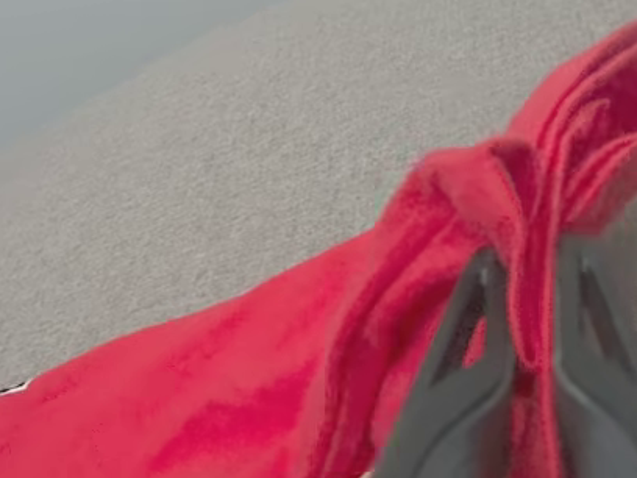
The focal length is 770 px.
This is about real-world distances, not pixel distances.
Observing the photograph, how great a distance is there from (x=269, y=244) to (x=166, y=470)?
88 millimetres

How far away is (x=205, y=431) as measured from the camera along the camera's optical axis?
0.689 ft

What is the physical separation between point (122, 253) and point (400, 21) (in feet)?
0.474

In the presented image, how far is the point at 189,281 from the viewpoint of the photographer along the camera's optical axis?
295 mm

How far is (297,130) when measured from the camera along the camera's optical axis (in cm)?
31.4

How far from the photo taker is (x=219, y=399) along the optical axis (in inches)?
8.30

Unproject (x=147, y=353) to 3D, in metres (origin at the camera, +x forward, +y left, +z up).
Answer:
(0.251, 0.048, -0.034)

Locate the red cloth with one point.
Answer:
[525,197]

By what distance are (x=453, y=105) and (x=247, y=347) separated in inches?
4.07

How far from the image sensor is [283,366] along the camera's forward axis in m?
0.199

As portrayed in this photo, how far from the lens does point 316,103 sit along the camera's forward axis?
0.317 metres

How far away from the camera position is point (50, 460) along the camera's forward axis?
0.246 metres

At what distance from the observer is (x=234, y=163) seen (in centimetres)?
32.8

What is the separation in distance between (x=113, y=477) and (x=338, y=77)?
0.169m

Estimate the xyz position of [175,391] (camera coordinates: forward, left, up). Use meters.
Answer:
(0.229, 0.037, -0.041)
